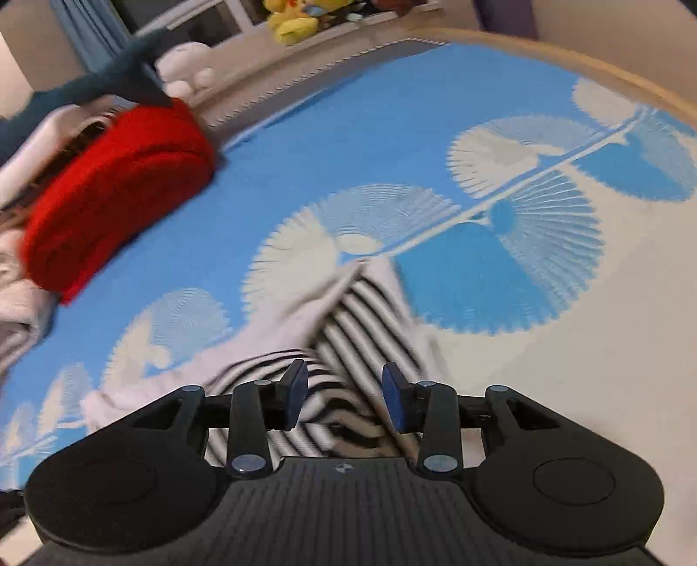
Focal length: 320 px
estimated depth of the point at (333, 269): 35.8 cm.
the point at (531, 209) distance to camera: 30.8 cm.
the point at (150, 504) distance from viewpoint: 4.0 cm.
the point at (228, 210) camera depth: 54.8 cm.
farther of the point at (423, 137) and the point at (348, 94): The point at (348, 94).
the point at (377, 145) depth: 49.5 cm.
